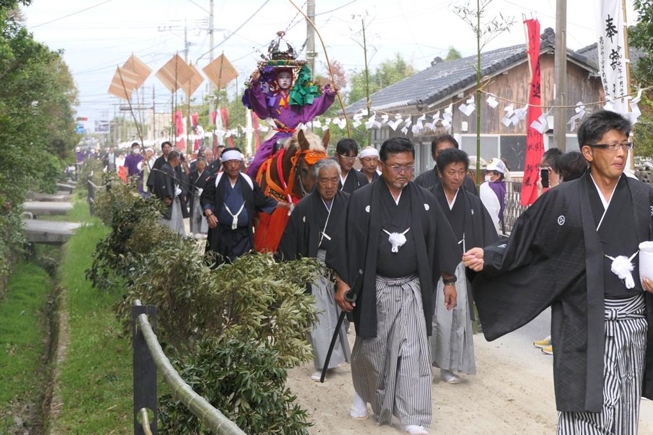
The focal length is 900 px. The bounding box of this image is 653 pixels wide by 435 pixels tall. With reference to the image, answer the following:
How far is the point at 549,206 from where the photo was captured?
4742 mm

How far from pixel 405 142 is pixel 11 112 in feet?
20.4

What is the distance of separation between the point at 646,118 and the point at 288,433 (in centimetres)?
833

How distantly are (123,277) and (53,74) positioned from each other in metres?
12.0

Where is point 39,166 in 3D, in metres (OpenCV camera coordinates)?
(-4.58, -0.82, 14.39)

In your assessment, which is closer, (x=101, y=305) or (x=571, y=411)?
(x=571, y=411)

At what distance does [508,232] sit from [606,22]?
6.43 meters

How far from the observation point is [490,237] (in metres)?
7.93

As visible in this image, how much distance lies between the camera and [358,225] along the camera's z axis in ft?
21.3

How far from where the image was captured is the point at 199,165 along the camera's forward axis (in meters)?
21.0

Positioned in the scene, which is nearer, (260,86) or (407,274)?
(407,274)

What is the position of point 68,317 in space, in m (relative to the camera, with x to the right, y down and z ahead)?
(-3.18, 1.24, 11.12)

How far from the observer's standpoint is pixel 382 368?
21.4 ft

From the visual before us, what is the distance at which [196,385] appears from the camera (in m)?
4.45

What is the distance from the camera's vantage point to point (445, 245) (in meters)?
6.57

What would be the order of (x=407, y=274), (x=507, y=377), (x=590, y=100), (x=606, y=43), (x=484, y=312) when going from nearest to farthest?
(x=484, y=312) → (x=407, y=274) → (x=507, y=377) → (x=606, y=43) → (x=590, y=100)

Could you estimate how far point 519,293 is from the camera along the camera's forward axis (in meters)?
4.93

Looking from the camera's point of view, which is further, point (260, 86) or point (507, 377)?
point (260, 86)

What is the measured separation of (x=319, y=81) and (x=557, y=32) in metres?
4.63

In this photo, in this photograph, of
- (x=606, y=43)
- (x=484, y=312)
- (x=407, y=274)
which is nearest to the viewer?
(x=484, y=312)

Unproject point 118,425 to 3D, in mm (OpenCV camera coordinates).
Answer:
(-1519, 1515, 6586)

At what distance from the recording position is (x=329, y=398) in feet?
24.5

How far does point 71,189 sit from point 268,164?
35137 millimetres
